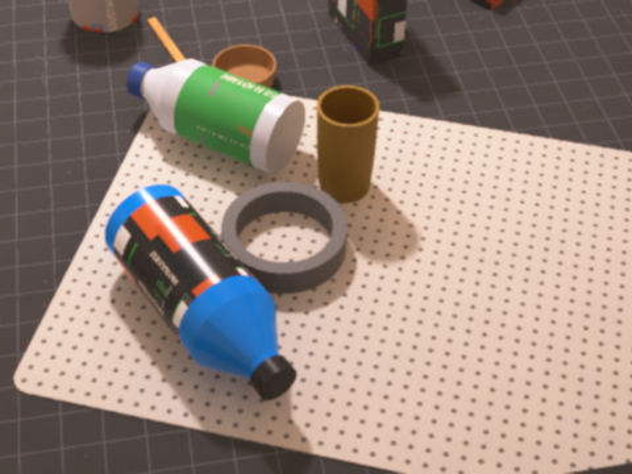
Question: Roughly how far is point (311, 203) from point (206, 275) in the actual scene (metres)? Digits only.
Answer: 0.153

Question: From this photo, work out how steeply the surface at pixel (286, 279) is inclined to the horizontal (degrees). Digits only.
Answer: 89

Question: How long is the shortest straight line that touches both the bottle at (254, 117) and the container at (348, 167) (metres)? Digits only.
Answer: 0.029

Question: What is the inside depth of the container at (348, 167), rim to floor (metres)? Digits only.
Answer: 0.084

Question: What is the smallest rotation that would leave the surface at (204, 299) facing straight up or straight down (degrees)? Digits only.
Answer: 25

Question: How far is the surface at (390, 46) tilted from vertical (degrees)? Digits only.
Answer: 0

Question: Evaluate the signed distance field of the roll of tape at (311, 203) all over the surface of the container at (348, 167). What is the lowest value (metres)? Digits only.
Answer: 0.013

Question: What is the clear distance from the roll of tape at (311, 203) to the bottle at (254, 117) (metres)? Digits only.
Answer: 0.018

